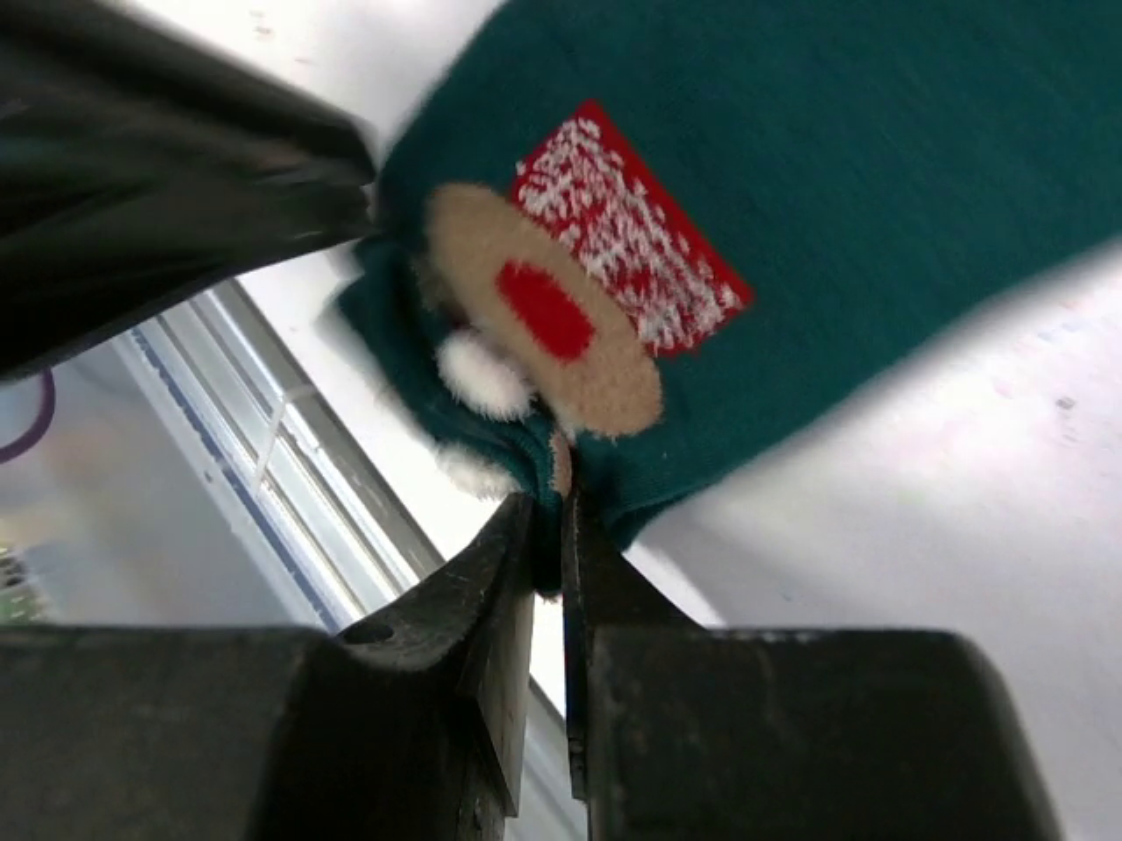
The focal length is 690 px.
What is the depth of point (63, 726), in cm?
3.1
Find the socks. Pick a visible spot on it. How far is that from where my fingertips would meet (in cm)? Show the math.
Where the fingertips would meet: at (550, 502), depth ≈ 14.9 cm
Socks: at (842, 193), depth ≈ 10.3 cm
Ahead = object depth - fingertip depth = 10.3 - 14.9 = -4.6 cm
Right of the fingertips ≈ 4.5 cm
Down from the fingertips ≈ -5.2 cm
Total distance = √(ahead² + right² + down²) = √((-4.6)² + 4.5² + (-5.2)²) = 8.3 cm
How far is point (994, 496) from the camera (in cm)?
11.2
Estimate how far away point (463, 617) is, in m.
0.08
